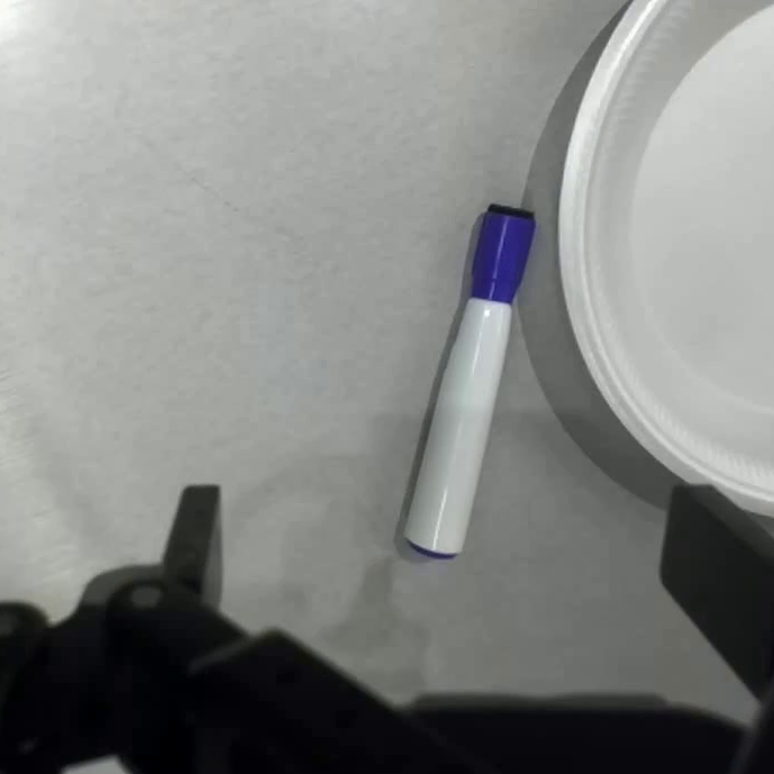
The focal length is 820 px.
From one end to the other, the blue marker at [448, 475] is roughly 127 mm.
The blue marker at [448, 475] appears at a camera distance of 304 mm.
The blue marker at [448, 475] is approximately 20 mm in width.
